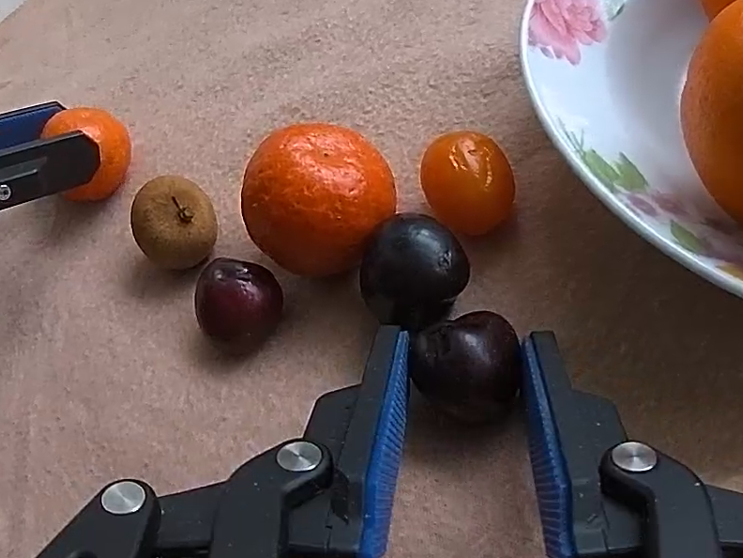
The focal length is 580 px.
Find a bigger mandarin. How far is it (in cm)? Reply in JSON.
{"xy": [319, 200], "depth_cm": 13.3}
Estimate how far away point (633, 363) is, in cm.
12.4
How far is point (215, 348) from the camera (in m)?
0.142
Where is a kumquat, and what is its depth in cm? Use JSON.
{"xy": [466, 183], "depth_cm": 14.2}
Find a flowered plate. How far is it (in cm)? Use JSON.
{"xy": [605, 50], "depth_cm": 16.4}
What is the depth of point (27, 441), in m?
0.128
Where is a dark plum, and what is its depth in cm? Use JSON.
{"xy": [415, 271], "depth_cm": 12.5}
